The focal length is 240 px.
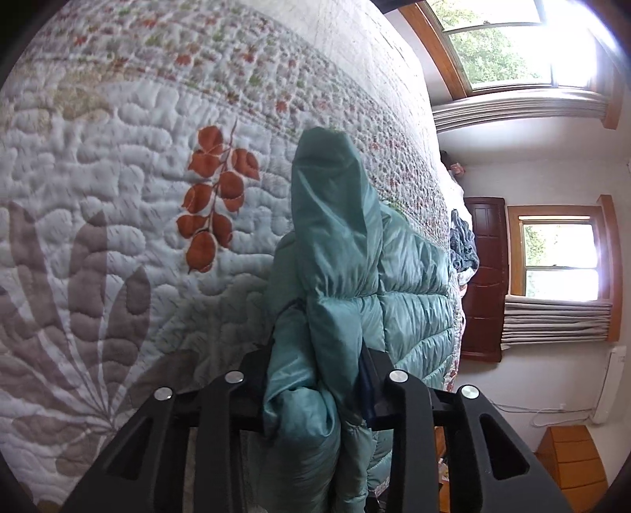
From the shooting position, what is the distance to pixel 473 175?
2319 millimetres

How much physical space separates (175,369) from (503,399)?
114.18 inches

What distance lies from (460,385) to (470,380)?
0.134m

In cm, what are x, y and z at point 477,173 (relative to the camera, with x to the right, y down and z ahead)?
(196.0, -115.5, 229.0)

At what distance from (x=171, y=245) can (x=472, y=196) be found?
304.4cm

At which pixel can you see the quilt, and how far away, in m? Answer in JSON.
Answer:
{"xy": [118, 178], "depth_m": 0.092}

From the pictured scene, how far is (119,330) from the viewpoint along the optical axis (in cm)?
9.5

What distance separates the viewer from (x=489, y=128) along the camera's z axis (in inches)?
63.02

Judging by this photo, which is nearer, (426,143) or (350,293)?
(350,293)

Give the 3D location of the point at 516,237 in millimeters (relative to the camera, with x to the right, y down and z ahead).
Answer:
(2195, -340, 1947)

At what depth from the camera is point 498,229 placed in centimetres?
203.6

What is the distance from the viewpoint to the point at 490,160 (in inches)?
82.48

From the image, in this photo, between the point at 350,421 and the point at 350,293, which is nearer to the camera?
the point at 350,421

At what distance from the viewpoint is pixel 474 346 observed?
80.11 inches

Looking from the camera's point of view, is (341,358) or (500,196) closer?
(341,358)

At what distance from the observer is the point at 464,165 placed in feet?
7.790

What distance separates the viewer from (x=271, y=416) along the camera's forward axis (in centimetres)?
7.6

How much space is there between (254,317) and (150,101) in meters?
0.163
